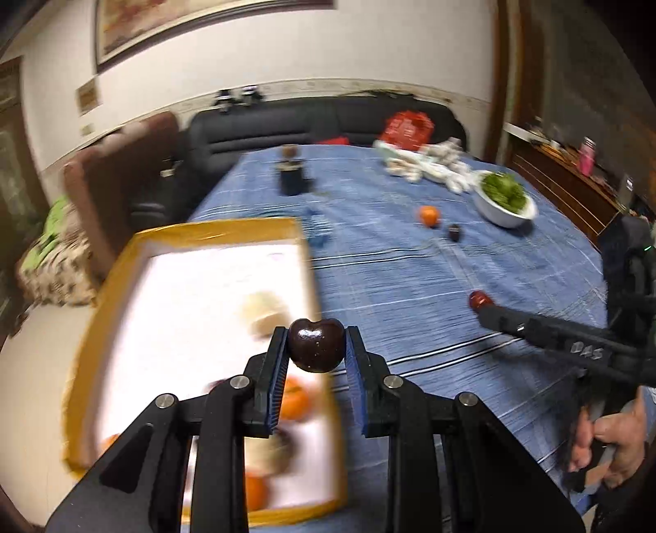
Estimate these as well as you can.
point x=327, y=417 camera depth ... 17.1 cm
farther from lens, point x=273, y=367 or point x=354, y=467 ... point x=354, y=467
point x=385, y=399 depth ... 7.0 cm
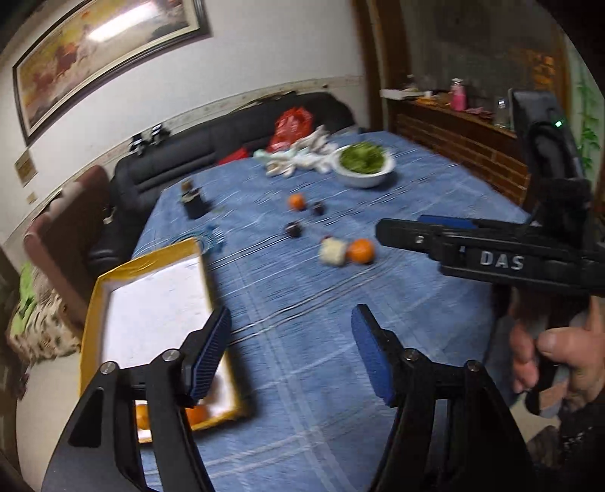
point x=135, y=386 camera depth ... 6.3 cm
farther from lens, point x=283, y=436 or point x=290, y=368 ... point x=290, y=368
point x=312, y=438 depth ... 16.8 cm
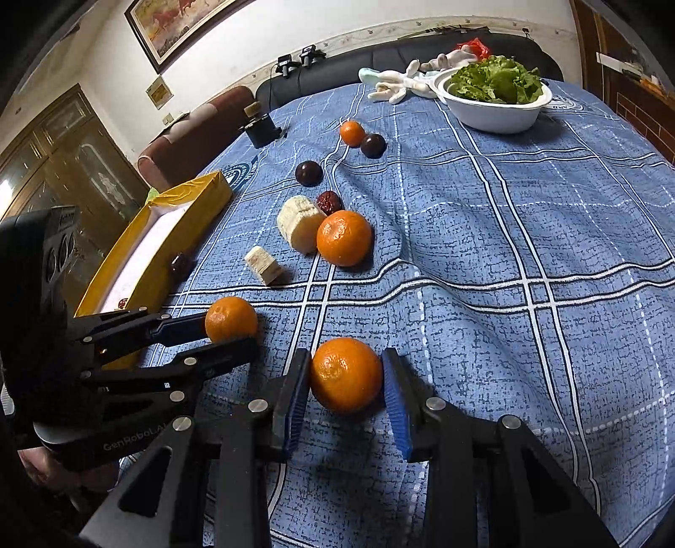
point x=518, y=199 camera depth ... 15.2 cm
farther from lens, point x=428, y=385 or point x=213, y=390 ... point x=213, y=390
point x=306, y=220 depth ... 17.1 cm
